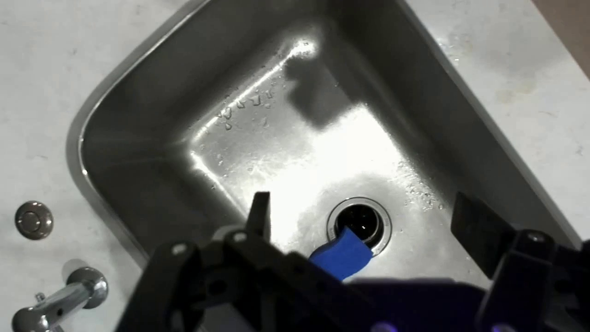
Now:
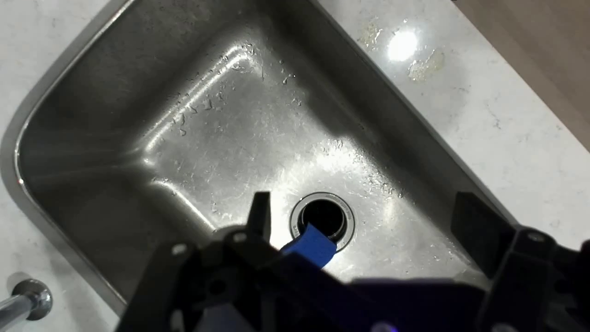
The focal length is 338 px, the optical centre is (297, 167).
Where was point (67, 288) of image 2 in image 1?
[123, 277]
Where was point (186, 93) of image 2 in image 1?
[236, 87]
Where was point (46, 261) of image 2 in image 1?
[104, 249]
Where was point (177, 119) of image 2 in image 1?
[224, 112]
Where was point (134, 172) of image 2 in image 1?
[178, 163]
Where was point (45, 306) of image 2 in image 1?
[101, 295]
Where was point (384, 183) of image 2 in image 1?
[426, 194]
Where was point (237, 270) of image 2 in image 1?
on the gripper
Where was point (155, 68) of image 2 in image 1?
[215, 60]
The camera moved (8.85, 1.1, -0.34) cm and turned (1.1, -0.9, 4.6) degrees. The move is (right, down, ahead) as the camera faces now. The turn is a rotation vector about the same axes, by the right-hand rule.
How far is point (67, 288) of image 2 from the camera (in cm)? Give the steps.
In image 1: (123, 277)
Lens distortion: small
Corrected for the turn = (123, 277) rotated by (-1.1, 0.9, -4.6) degrees = (138, 297)
Parallax in x = 138 − 67 = 71 px
Pixels from centre = 138 − 297 = -159 px
Depth = (focal length × move right − pixels from centre × move ahead) ÷ parallax = (338 × 8.85 − (-159) × (-0.34)) ÷ 71 = (2991.3 − 54.06) ÷ 71 = 2937.24 ÷ 71 = 41.4 cm
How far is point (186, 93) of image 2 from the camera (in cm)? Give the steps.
In image 1: (236, 87)
Lens distortion: small
Corrected for the turn = (236, 87) rotated by (-1.1, 0.9, -4.6) degrees = (236, 99)
Parallax in x = 236 − 186 = 50 px
Pixels from centre = 236 − 297 = -61 px
Depth = (focal length × move right − pixels from centre × move ahead) ÷ parallax = (338 × 8.85 − (-61) × (-0.34)) ÷ 50 = (2991.3 − 20.74) ÷ 50 = 2970.56 ÷ 50 = 59.4 cm
